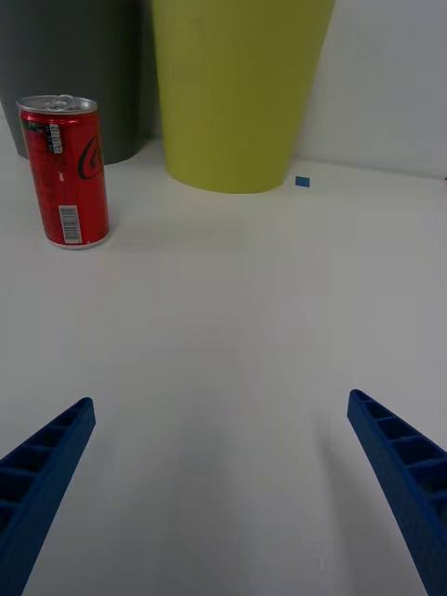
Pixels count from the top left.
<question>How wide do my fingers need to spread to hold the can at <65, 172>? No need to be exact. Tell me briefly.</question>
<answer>Best guess: 5 centimetres.</answer>
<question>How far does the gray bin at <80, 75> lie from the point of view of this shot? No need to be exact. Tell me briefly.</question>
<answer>Roughly 39 centimetres from the viewpoint.</answer>
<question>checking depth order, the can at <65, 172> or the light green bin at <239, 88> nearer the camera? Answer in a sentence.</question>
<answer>The can is in front.</answer>
